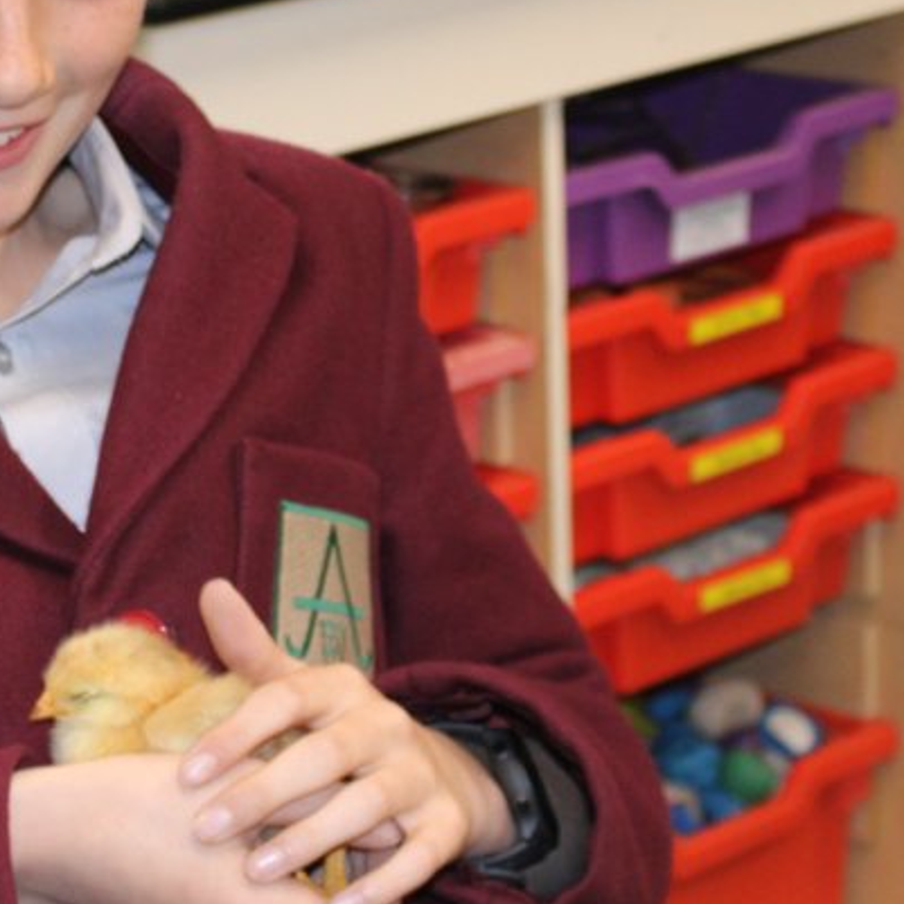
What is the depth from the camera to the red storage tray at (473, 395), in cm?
194.3
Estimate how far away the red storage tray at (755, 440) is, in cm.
211.3
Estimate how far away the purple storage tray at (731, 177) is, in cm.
212.1
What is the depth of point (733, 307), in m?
2.107
